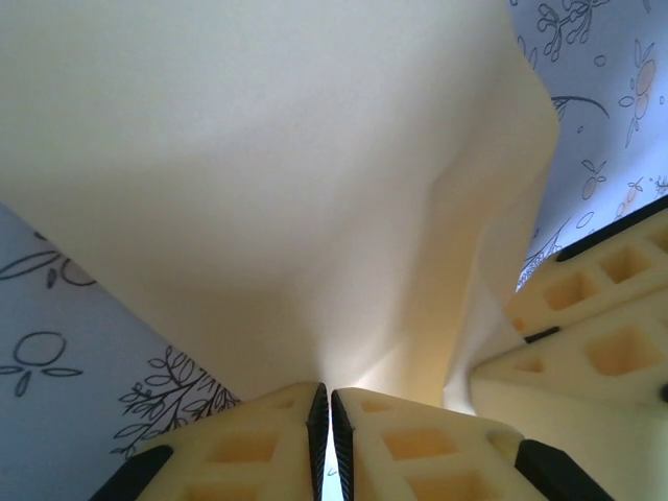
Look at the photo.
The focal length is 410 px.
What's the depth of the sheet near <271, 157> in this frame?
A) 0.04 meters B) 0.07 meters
B
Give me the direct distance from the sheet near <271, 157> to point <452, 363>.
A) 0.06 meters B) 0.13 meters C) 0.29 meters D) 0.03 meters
A
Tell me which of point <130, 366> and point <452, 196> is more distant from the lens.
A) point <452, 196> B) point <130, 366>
A
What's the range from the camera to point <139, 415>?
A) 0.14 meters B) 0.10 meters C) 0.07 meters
C
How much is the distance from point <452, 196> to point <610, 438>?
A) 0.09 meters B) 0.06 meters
B
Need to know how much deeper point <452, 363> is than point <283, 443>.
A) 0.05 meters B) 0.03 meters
B
